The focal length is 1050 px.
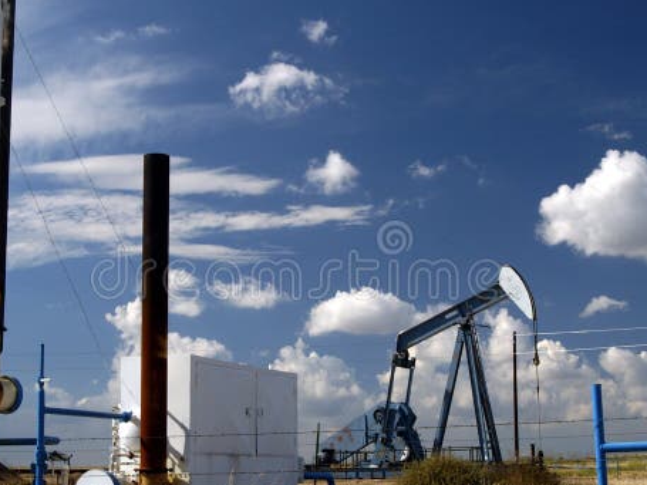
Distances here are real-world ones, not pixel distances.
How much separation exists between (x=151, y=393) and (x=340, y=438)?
1972cm

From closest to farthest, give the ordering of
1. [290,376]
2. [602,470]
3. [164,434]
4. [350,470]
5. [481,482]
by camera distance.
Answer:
1. [602,470]
2. [164,434]
3. [290,376]
4. [481,482]
5. [350,470]

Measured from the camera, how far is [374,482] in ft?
132

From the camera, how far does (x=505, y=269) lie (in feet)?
96.9

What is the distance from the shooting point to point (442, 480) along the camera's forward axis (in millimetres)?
26355

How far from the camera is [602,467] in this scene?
33.2ft

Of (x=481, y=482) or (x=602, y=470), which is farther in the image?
(x=481, y=482)

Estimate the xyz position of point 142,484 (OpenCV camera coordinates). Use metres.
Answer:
(-2.98, 3.99, 17.22)

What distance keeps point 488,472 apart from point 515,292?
5558 mm

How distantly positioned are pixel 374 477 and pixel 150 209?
17917mm

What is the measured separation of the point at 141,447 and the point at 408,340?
57.8 feet

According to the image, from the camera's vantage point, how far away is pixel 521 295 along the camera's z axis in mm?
29015

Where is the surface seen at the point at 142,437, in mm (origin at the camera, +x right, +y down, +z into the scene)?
(-3012, 3251, 17434)

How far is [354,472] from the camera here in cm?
3382

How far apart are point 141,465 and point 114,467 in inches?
33.6

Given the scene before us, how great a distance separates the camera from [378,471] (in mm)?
33674

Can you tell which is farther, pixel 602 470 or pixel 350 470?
pixel 350 470

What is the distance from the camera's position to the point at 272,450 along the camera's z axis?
2002 centimetres

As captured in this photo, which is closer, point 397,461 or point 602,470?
point 602,470

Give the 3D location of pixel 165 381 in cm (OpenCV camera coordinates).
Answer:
(-266, 235, 1766)

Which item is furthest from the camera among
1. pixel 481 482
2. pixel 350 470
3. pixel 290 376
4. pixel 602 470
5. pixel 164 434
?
pixel 350 470

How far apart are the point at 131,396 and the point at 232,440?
2.04m

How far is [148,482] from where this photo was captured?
17.2 m
